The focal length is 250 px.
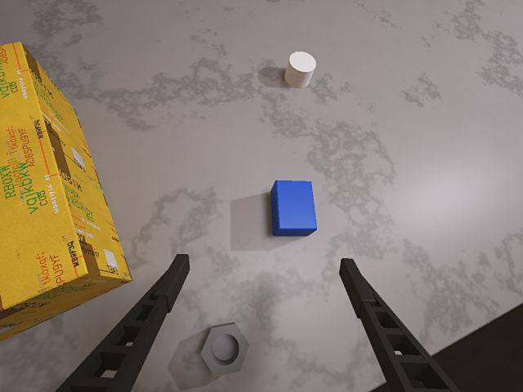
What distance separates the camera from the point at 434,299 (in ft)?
0.80

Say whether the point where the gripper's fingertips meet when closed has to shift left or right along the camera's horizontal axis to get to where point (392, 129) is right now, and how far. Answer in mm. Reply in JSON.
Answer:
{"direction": "right", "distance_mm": 165}

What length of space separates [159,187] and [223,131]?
0.09 metres

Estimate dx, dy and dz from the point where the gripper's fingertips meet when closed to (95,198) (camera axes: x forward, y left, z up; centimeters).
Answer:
(6.7, 13.8, 3.5)

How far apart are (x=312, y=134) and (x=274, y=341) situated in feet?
0.72

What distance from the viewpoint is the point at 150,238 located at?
0.745 ft

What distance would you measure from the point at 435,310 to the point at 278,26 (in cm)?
39.9

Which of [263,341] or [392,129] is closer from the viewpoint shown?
[263,341]

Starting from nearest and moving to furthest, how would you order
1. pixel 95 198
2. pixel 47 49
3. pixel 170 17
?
pixel 95 198 < pixel 47 49 < pixel 170 17

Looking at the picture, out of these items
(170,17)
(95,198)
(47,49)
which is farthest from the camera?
(170,17)

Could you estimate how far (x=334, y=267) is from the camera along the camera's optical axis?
242 mm

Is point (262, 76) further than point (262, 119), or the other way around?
point (262, 76)

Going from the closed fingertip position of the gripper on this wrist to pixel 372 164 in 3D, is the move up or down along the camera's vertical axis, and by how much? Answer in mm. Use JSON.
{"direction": "up", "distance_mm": 75}

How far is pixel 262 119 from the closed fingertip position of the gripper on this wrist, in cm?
20.1

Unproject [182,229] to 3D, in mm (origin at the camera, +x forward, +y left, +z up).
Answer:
(234, 75, -31)

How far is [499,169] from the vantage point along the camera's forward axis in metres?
0.32

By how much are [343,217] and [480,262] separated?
15.6 centimetres

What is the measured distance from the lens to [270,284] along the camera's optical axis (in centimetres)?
22.8

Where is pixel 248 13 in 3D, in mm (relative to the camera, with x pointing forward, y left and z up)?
(359, 19, 262)

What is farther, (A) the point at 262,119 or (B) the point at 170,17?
(B) the point at 170,17

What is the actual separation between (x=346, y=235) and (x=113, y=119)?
27.3 cm

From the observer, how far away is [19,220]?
14.5 centimetres

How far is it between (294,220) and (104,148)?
0.664ft

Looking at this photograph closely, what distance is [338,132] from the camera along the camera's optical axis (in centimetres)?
30.4

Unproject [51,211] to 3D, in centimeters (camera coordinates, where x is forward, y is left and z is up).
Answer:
(15.0, 12.5, -0.9)

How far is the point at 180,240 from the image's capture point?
231 millimetres

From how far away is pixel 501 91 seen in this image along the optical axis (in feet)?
1.24
